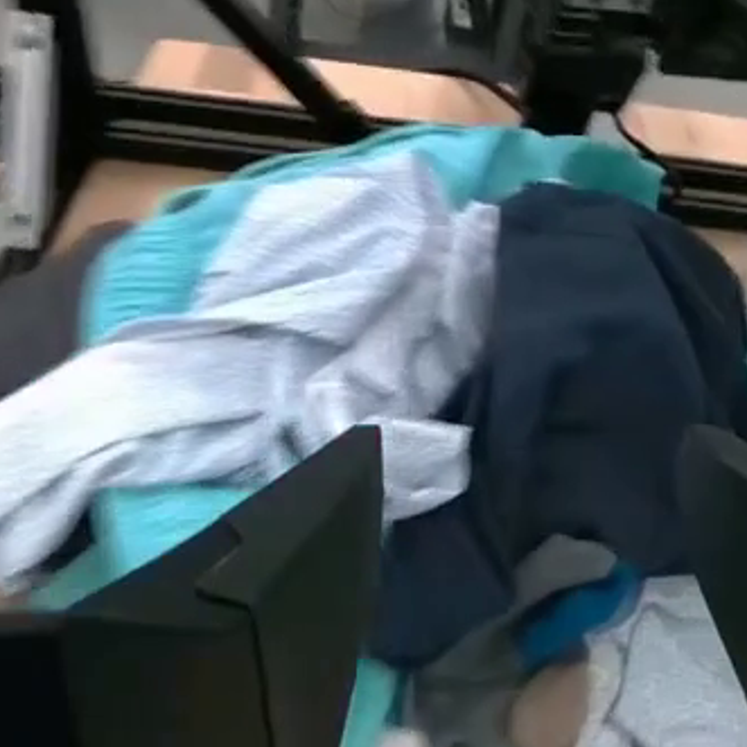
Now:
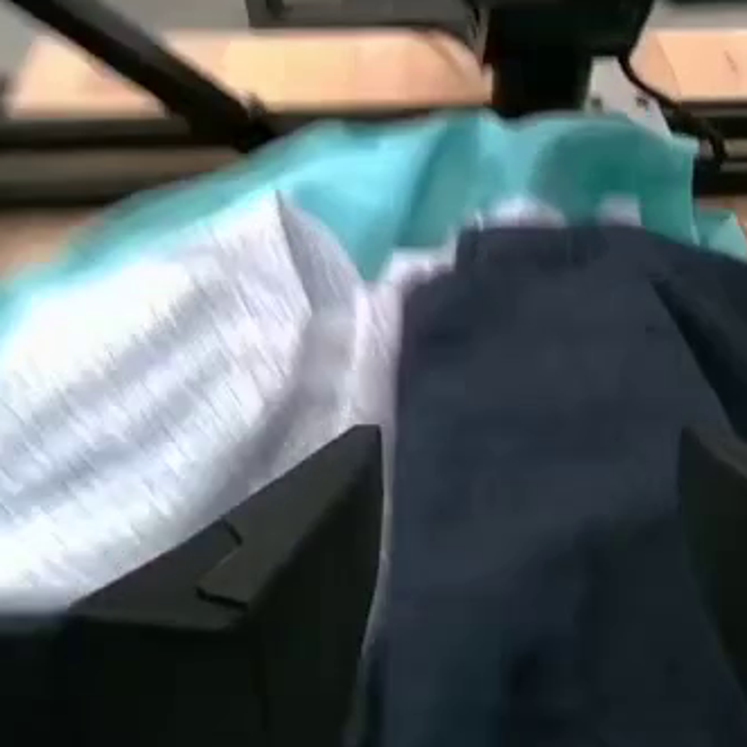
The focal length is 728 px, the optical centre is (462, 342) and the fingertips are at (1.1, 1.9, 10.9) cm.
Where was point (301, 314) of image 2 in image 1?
[423, 219]
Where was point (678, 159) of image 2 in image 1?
[651, 175]
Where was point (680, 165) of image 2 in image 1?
[652, 181]
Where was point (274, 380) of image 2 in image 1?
[409, 252]
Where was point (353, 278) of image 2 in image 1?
[449, 208]
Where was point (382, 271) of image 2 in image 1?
[465, 208]
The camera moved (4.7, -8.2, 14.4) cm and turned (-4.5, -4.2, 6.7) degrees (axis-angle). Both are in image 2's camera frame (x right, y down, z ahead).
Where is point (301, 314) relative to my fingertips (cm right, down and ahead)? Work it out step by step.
In image 1: (423, 219)
Lens distortion: small
Corrected for the turn = (423, 219) rotated by (4.5, 4.2, -6.7) degrees = (458, 162)
Disparity in x = 458 − 301 = 157 px
Pixels from centre = 458 − 462 = -4 px
Depth = (focal length × move right − pixels from centre × move ahead) ÷ disparity = (728 × 4.7 − (-4) × 14.4) ÷ 157 = (3421.6 − (-57.6)) ÷ 157 = 3479.2 ÷ 157 = 22.2 cm
Right of the camera = (x − centre x) × depth ÷ focal length = (301 − 462) × 22.2 ÷ 728 = -4.9 cm
Down from the camera = (y − centre y) × depth ÷ focal length = (314 − 342) × 22.2 ÷ 728 = -0.9 cm
From the fingertips = (right, down, depth) − fingertips = (-4.9, -0.9, 22.2) − (1.1, 1.9, 10.9) = (-6.0, -2.8, 11.3) cm
Between the fingers? no
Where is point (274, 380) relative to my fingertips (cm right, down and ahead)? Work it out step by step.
In image 1: (409, 252)
Lens distortion: small
Corrected for the turn = (409, 252) rotated by (4.5, 4.2, -6.7) degrees = (448, 198)
Disparity in y = 198 − 380 = -182 px
Pixels from centre = 198 − 342 = -144 px
Depth = (focal length × move down − pixels from centre × move ahead) ÷ disparity = (728 × (-8.2) − (-144) × 14.4) ÷ (-182) = (-5969.6 − (-2073.6)) ÷ (-182) = -3896 ÷ (-182) = 21.4 cm
Right of the camera = (x − centre x) × depth ÷ focal length = (274 − 462) × 21.4 ÷ 728 = -5.5 cm
Down from the camera = (y − centre y) × depth ÷ focal length = (380 − 342) × 21.4 ÷ 728 = 1.1 cm
From the fingertips = (right, down, depth) − fingertips = (-5.5, 1.1, 21.4) − (1.1, 1.9, 10.9) = (-6.6, -0.8, 10.5) cm
Between the fingers? no
